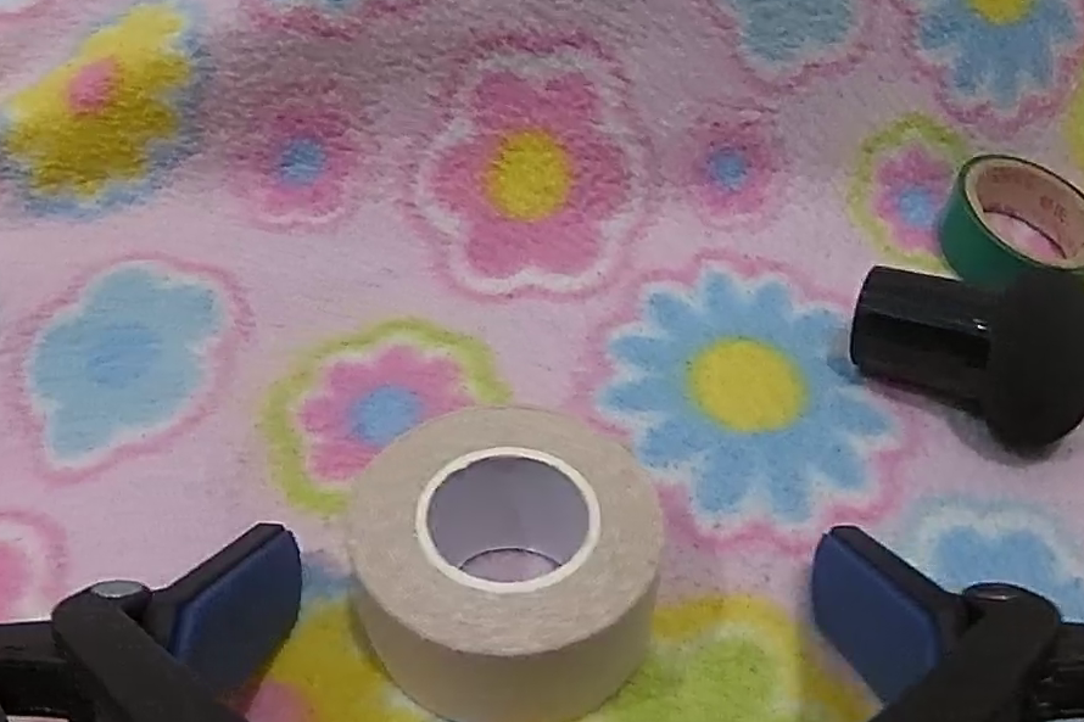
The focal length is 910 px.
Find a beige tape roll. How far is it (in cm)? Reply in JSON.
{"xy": [503, 536], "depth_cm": 14.7}
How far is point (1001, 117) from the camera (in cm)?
24.2
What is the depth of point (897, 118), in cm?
24.2
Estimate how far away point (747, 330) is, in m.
0.21
